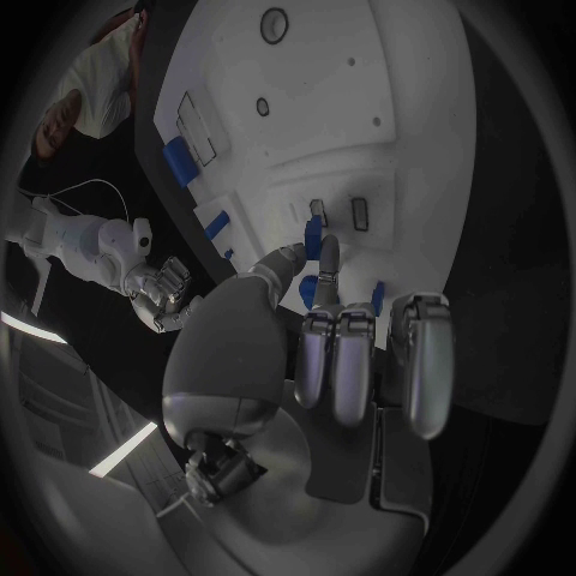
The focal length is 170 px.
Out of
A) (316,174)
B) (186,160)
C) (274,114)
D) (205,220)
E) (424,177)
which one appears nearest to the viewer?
(424,177)

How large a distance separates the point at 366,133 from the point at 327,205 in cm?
5.5

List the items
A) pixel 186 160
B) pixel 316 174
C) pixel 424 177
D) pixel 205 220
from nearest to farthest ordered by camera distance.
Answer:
1. pixel 424 177
2. pixel 316 174
3. pixel 186 160
4. pixel 205 220

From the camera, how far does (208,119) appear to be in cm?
11.6

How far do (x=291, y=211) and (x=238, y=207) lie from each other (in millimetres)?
84

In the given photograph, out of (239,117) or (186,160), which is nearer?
(239,117)

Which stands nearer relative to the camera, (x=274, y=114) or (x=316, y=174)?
(x=274, y=114)

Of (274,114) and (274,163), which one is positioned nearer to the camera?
(274,114)

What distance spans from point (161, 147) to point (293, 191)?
319 mm

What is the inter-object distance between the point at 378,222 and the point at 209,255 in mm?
438

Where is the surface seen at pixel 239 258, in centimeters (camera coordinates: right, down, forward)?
(-8.6, -4.1, 26.9)

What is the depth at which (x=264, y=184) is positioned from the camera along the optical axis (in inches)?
6.02

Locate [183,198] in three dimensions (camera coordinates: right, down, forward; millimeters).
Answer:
(-245, -165, 307)

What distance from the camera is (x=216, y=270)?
47.8cm

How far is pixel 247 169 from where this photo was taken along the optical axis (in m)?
0.15

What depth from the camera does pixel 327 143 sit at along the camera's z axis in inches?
3.51

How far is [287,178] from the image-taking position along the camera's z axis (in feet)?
0.44

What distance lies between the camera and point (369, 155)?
3.36 inches

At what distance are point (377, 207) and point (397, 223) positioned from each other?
2.1 centimetres

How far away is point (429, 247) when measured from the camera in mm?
95

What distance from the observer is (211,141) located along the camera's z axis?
0.12m

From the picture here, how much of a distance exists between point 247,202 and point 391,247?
16.0 cm

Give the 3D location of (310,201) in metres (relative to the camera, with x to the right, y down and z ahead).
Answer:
(0.016, -0.058, 0.127)
